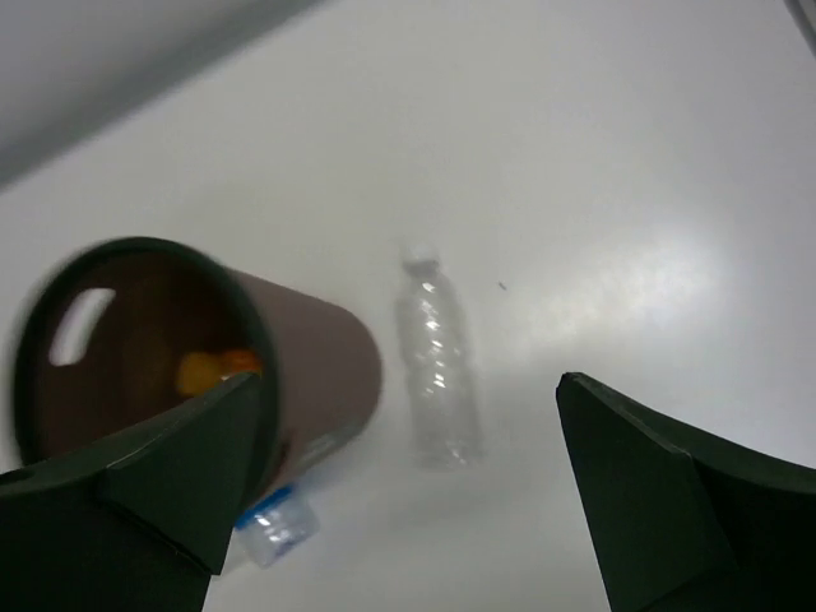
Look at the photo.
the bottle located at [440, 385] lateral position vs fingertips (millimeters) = right by 28
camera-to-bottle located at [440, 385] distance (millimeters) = 500
